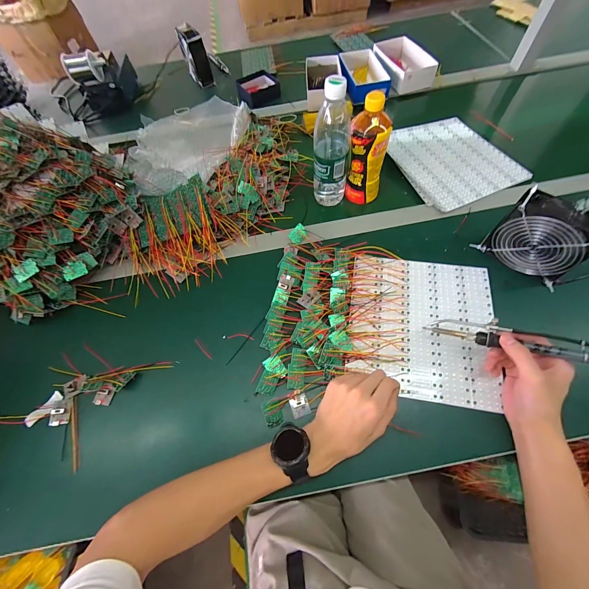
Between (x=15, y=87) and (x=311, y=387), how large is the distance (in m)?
1.166

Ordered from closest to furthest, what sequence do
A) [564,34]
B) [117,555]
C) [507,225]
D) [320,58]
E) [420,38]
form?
[117,555] < [507,225] < [320,58] < [420,38] < [564,34]

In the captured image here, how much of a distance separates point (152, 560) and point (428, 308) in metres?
0.491

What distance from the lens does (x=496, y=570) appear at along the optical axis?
835 mm

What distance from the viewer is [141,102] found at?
0.908 metres

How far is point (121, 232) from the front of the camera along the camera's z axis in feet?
1.679

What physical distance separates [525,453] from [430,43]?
1284 mm

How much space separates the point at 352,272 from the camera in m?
0.496

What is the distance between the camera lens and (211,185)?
0.630 meters

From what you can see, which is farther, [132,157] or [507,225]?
[132,157]

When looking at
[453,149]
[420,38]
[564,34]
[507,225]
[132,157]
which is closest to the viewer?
[507,225]

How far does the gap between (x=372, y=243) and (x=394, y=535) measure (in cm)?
47.7

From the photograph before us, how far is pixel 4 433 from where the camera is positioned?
1.486ft

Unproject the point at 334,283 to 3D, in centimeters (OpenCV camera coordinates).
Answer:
(6.8, -1.9, 47.4)

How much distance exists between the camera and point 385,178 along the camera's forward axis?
2.045 feet

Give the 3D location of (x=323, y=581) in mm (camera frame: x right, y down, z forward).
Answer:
(42, 414, 403)

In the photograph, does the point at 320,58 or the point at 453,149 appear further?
the point at 320,58

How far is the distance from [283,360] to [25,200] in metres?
0.507

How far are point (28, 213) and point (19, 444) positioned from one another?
390 millimetres

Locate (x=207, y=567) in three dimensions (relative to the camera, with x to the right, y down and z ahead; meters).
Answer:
(-0.264, 0.829, 0.849)

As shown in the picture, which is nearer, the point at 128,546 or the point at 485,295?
the point at 128,546

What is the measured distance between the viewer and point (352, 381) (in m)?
0.366

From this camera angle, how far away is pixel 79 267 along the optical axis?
1.631 ft
